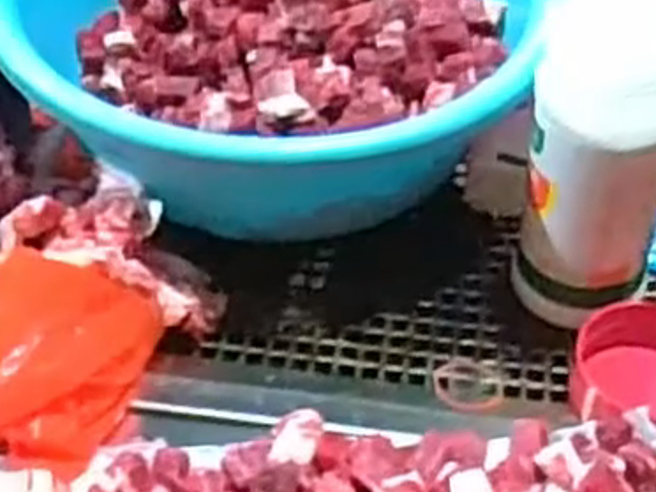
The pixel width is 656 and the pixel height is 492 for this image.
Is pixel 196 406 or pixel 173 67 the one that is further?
pixel 173 67

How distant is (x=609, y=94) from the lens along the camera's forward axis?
19.02 inches

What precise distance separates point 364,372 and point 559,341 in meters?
0.10

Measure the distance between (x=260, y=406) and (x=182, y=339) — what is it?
2.67 inches

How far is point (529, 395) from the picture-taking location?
1.777 feet

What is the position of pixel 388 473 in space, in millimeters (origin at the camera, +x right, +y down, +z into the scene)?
(22, 82, 420)

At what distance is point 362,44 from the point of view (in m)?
0.59

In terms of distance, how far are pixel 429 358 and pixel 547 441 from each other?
0.312 ft

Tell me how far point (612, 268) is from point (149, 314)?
0.21 metres

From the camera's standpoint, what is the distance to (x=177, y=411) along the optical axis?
0.51 meters

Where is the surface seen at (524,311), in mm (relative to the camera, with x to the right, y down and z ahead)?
(95, 32, 563)

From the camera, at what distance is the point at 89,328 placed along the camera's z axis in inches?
19.11

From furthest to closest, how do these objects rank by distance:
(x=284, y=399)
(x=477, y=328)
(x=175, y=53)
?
1. (x=175, y=53)
2. (x=477, y=328)
3. (x=284, y=399)

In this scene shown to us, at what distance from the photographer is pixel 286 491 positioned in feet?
1.33

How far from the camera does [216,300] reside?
0.56 metres

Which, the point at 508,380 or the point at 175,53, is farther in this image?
the point at 175,53

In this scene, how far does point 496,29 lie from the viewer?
2.049 ft

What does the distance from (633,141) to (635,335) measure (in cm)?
9.8

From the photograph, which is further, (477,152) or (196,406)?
(477,152)

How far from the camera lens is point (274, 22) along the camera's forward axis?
1.979 feet

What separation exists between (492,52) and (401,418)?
7.94 inches

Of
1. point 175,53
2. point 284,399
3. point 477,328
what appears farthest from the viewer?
point 175,53

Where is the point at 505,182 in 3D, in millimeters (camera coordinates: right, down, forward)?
(90, -32, 588)
